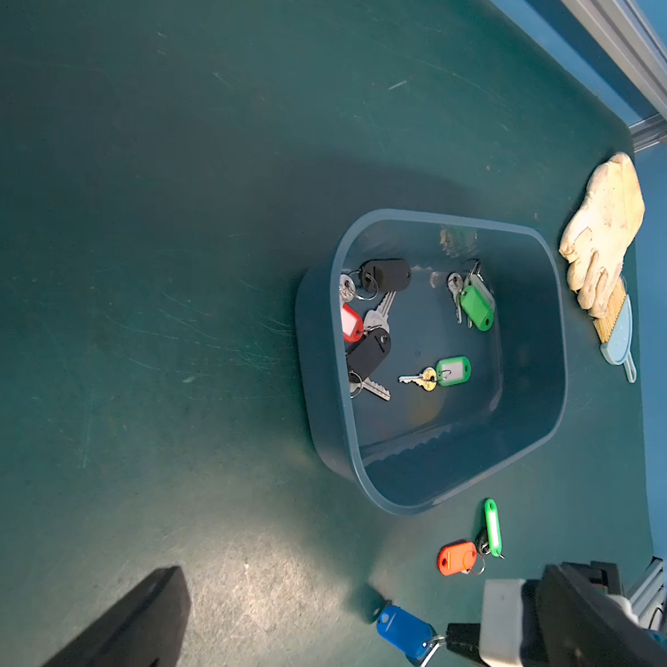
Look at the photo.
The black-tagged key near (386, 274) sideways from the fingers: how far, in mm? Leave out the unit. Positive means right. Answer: 17
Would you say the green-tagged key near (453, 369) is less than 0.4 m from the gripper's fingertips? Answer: Yes.
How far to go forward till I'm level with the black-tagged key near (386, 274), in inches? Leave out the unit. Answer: 8.3
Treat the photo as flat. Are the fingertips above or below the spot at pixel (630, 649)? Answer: Above.
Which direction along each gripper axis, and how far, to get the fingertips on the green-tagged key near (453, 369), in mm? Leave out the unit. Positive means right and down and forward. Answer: [78, 73, 222]
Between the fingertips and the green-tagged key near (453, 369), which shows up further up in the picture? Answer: The green-tagged key near (453, 369).
